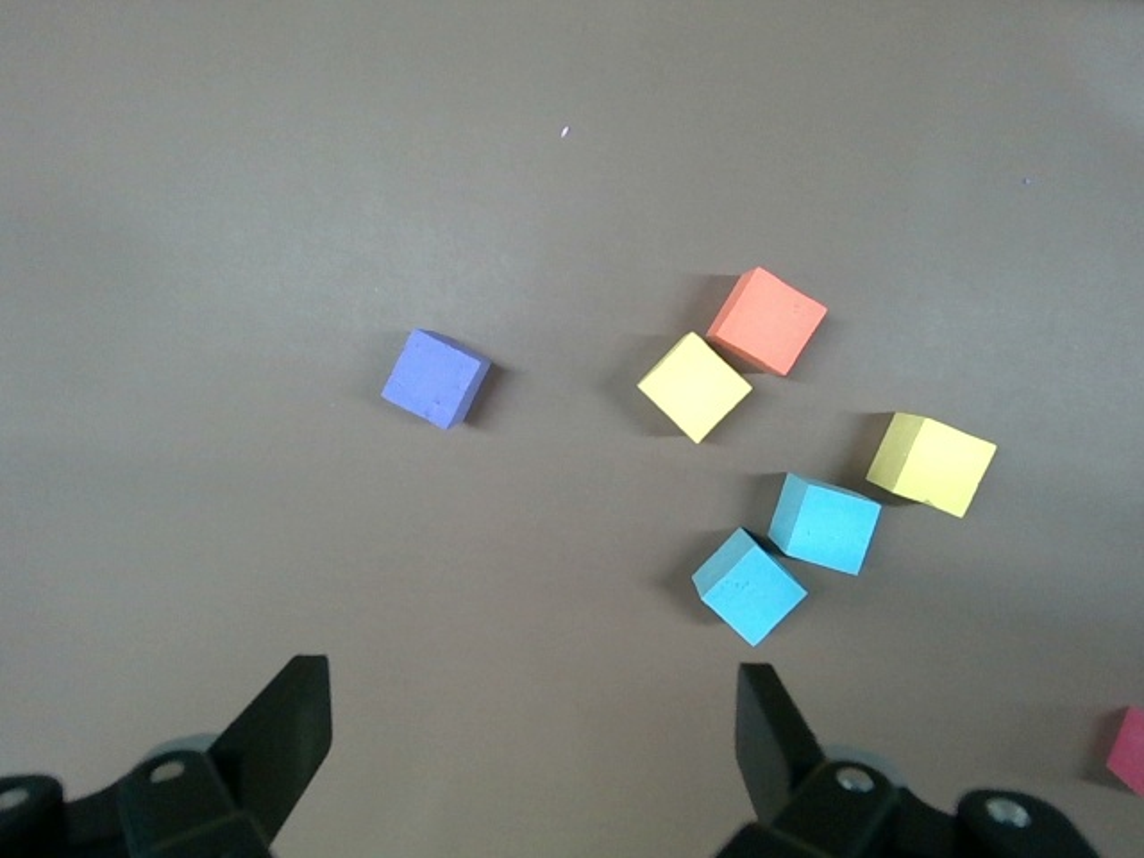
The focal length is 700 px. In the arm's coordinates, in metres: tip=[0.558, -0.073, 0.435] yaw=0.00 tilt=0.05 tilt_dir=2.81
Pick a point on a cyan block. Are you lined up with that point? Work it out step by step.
Cyan block: at (744, 585)
Where the gripper would land: (592, 472)
Error right in the picture ≈ 0.120 m
Error up in the picture ≈ -0.086 m
Picture right, in the arm's axes = (cos(yaw), sin(yaw)) = (cos(0.00), sin(0.00)) = (1.000, 0.000)
Picture up, in the arm's axes = (-sin(yaw), cos(yaw)) = (0.000, 1.000)
Move = error right × picture right + error up × picture up = 0.120 × (1.000, 0.000) + (-0.086) × (0.000, 1.000) = (0.120, -0.086) m
New position = tip + move = (0.558, -0.073) + (0.120, -0.086) = (0.678, -0.159) m
Length of the move = √(0.120² + (-0.086)²) = 0.148 m
Lined up (within 0.02 m)? 0.148 ≥ 0.02, so no
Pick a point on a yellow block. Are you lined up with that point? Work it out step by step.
Yellow block: at (692, 385)
Where the gripper would land: (592, 472)
Error right in the picture ≈ 0.080 m
Error up in the picture ≈ 0.073 m
Picture right, in the arm's axes = (cos(yaw), sin(yaw)) = (cos(0.00), sin(0.00)) = (1.000, 0.000)
Picture up, in the arm's axes = (-sin(yaw), cos(yaw)) = (0.000, 1.000)
Move = error right × picture right + error up × picture up = 0.080 × (1.000, 0.000) + 0.073 × (0.000, 1.000) = (0.080, 0.073) m
New position = tip + move = (0.558, -0.073) + (0.080, 0.073) = (0.638, 0.000) m
Length of the move = √(0.080² + 0.073²) = 0.108 m
Lined up (within 0.02 m)? 0.108 ≥ 0.02, so no
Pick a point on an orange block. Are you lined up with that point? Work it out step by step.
Orange block: at (769, 320)
Where the gripper would land: (592, 472)
Error right in the picture ≈ 0.138 m
Error up in the picture ≈ 0.120 m
Picture right, in the arm's axes = (cos(yaw), sin(yaw)) = (cos(0.00), sin(0.00)) = (1.000, 0.000)
Picture up, in the arm's axes = (-sin(yaw), cos(yaw)) = (0.000, 1.000)
Move = error right × picture right + error up × picture up = 0.138 × (1.000, 0.000) + 0.120 × (0.000, 1.000) = (0.138, 0.120) m
New position = tip + move = (0.558, -0.073) + (0.138, 0.120) = (0.696, 0.047) m
Length of the move = √(0.138² + 0.120²) = 0.183 m
Lined up (within 0.02 m)? 0.183 ≥ 0.02, so no
